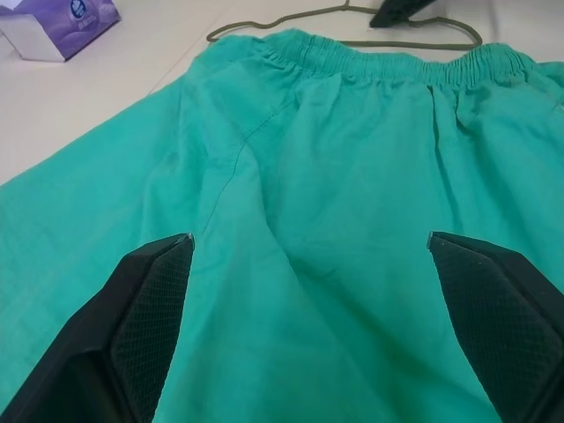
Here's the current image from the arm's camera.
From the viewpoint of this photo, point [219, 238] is nineteen centimetres away.
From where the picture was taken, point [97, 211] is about twenty-three centimetres away.
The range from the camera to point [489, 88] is twenty-two centimetres.
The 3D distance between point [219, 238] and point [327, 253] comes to six centimetres.
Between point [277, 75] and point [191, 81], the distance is seven centimetres.
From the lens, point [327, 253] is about seventeen centimetres away.
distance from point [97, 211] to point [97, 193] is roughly two centimetres
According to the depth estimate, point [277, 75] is twenty-eight centimetres from the camera.
